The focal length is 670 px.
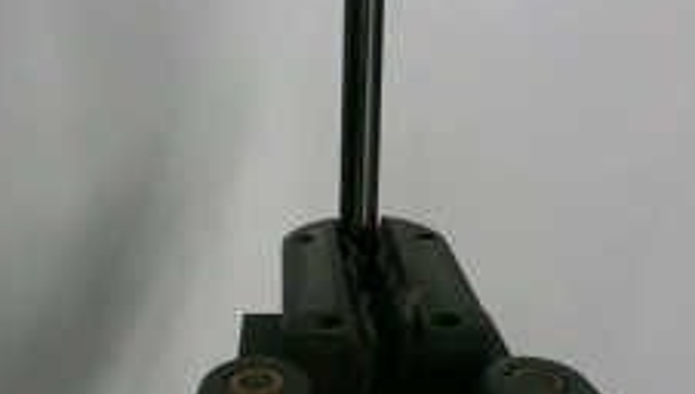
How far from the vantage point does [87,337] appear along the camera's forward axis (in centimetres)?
15.8

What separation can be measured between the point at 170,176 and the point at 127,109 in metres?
0.019

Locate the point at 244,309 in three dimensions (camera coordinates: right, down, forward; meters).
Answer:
(-0.027, 0.029, 0.170)

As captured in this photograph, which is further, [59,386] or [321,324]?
[59,386]

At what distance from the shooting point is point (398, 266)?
0.096 metres

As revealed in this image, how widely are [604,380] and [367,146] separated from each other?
0.142 m

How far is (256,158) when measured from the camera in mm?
169

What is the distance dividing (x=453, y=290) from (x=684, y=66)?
0.502 feet

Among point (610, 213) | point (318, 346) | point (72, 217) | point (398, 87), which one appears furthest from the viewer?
point (610, 213)

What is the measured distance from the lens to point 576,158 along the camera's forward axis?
19.7 centimetres

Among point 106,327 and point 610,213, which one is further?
point 610,213

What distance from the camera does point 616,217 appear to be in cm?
20.2

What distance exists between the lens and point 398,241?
0.332 feet

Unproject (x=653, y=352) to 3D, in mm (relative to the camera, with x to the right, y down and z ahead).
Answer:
(94, 48, 209)

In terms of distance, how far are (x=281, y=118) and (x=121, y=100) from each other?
0.129 ft

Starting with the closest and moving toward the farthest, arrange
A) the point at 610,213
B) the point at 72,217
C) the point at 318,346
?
the point at 318,346, the point at 72,217, the point at 610,213

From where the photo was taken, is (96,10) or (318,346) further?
(96,10)

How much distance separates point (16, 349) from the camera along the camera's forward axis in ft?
0.502

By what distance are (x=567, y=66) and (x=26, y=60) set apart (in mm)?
142

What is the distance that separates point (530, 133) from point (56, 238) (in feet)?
0.423

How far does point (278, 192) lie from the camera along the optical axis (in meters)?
0.171

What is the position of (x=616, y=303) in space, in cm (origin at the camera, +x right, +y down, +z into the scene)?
(8.0, 3.2, 20.4)

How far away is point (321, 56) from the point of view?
17.3cm
